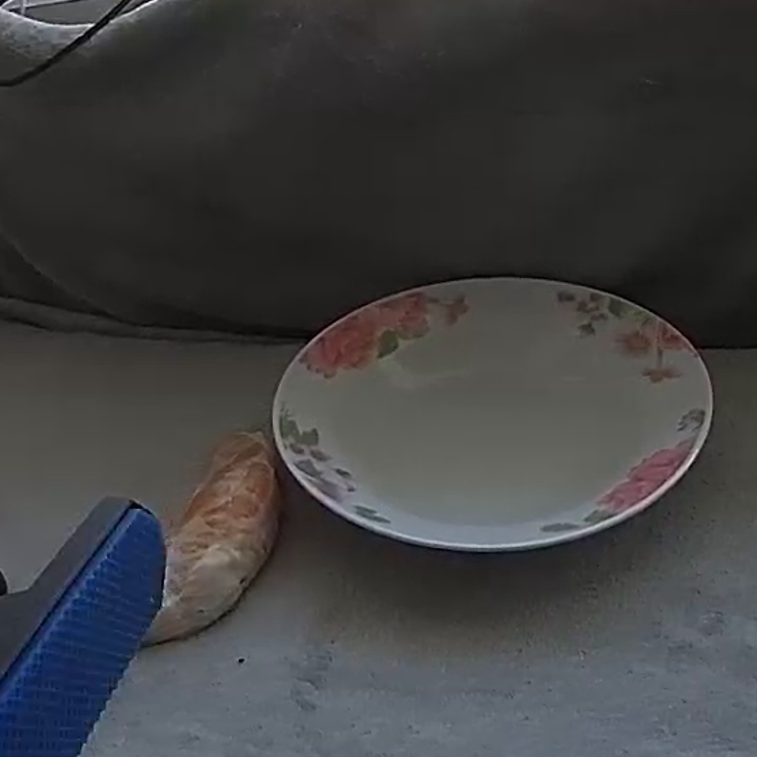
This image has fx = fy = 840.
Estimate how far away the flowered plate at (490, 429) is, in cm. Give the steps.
Actual span ≈ 17.5 cm
Edge pixels: (272, 415), (712, 415)
Span in pixels = 712 − 272 = 440 px
Depth = focal length × actual span / span in pixels = 840 × 17.5 / 440 = 33.4 cm
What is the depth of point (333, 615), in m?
0.271
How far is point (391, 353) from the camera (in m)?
0.385
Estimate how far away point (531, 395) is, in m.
0.372
